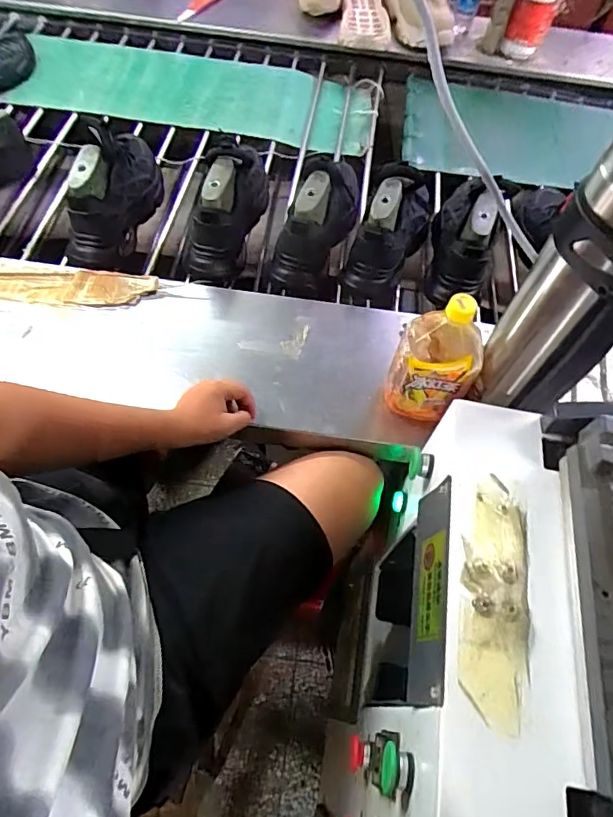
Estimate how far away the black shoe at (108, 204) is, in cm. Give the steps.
Edge pixels: (132, 133), (88, 269)
Physical span across the view ≈ 24.1 cm
Apparent span = √((132 − 88)² + (269 − 133)²) = 143 px
Focal length ≈ 510 px
Distance = focal length × physical span / apparent span = 510 × 24.1 / 143 = 86.0 cm
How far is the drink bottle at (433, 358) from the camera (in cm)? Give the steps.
Edge pixels: (462, 293), (419, 422)
Physical span across the view ≈ 17.0 cm
Apparent span = √((462 − 419)² + (422 − 293)²) = 136 px
Distance = focal length × physical span / apparent span = 510 × 17.0 / 136 = 63.8 cm
